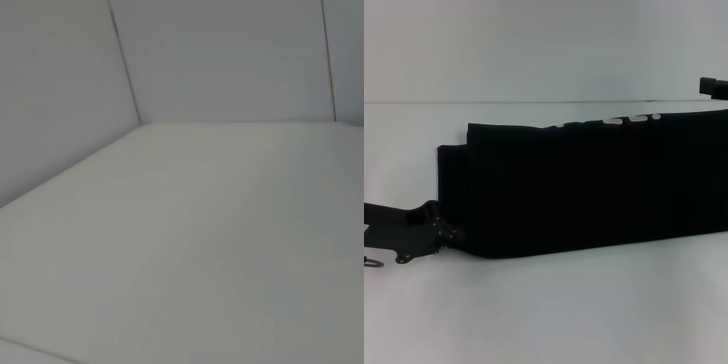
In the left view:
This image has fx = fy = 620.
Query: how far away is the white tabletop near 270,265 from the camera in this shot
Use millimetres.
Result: 618 millimetres
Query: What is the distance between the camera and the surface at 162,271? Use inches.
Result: 25.8 inches
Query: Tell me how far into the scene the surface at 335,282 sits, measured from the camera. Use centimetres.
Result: 56.5 centimetres
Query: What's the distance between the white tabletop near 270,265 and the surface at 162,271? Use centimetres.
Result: 11.6 centimetres
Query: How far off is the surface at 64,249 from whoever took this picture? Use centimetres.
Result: 76.6 centimetres
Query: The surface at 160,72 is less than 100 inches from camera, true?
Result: Yes
